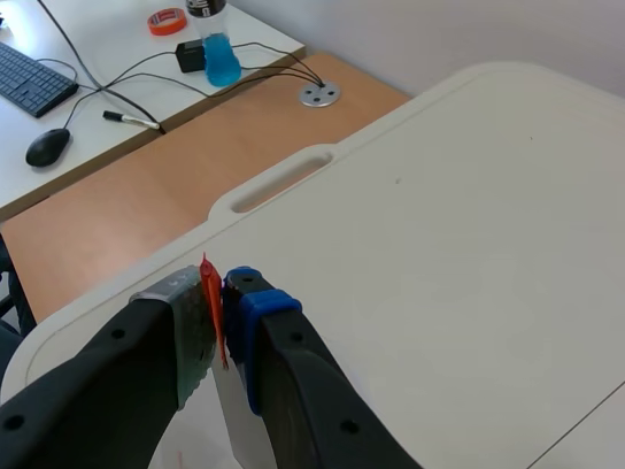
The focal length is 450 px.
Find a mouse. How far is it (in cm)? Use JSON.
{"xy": [46, 148], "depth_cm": 79.6}
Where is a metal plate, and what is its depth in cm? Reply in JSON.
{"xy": [315, 97], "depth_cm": 80.0}
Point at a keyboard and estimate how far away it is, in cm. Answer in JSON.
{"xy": [31, 85], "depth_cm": 94.9}
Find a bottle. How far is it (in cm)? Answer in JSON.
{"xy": [225, 62], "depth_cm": 84.0}
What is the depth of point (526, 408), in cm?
24.6
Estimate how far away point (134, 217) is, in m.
0.70
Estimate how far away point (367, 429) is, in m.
0.07
